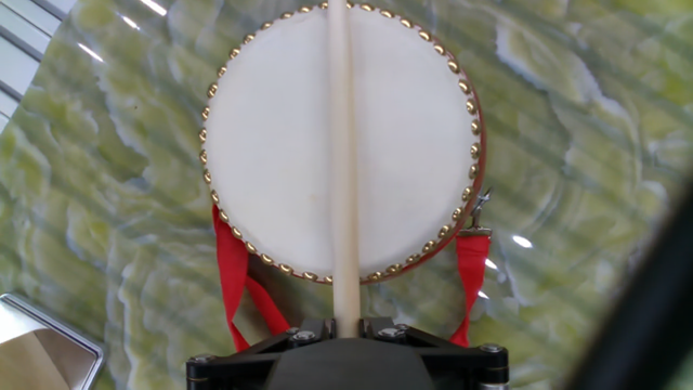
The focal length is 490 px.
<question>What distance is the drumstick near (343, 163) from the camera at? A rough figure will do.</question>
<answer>26 centimetres</answer>
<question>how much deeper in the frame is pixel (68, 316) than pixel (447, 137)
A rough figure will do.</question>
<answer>15 centimetres</answer>
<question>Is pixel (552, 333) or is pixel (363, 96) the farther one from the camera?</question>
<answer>Pixel (552, 333)</answer>
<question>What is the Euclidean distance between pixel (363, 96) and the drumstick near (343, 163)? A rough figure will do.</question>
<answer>4 centimetres</answer>
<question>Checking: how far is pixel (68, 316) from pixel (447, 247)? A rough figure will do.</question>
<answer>33 centimetres</answer>
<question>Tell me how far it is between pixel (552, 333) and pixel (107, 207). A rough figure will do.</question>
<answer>37 centimetres</answer>
